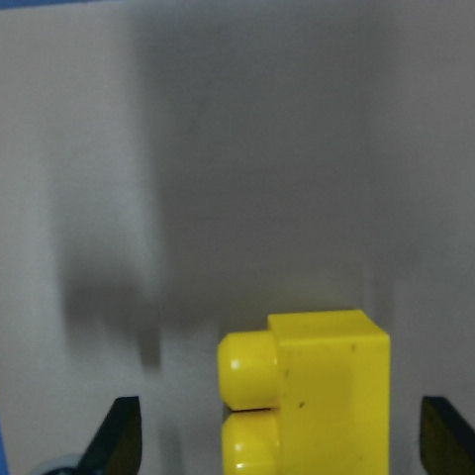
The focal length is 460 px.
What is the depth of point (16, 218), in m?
0.166
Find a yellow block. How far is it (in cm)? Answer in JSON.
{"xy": [325, 395], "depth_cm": 15.2}
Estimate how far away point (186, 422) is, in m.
0.182
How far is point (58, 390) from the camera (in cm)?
17.7
